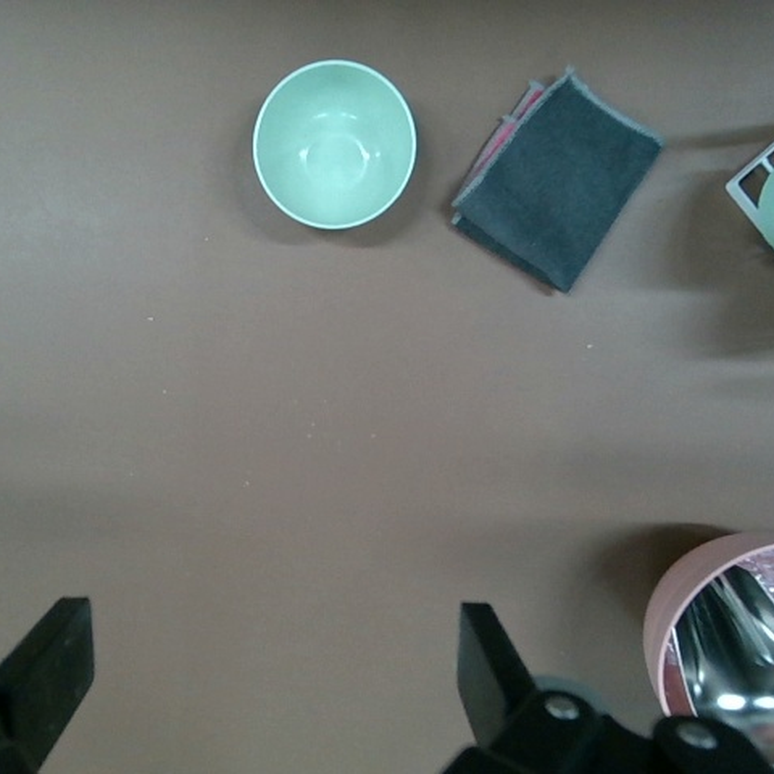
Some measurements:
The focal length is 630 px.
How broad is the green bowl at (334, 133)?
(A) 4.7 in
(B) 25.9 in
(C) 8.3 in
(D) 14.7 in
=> (A) 4.7 in
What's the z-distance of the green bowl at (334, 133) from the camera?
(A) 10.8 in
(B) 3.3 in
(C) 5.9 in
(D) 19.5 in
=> (D) 19.5 in
